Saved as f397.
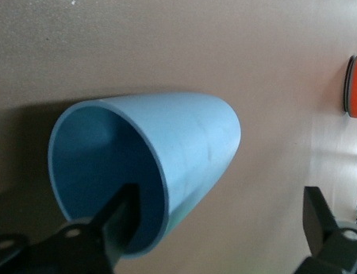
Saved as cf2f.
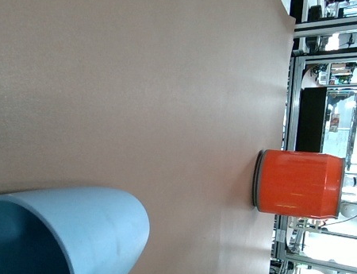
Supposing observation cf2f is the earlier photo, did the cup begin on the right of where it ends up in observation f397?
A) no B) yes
A)
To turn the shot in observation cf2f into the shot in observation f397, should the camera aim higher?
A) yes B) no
B)
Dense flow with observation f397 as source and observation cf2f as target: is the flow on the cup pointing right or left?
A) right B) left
B)
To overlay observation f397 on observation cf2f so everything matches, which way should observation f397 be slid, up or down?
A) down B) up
A)
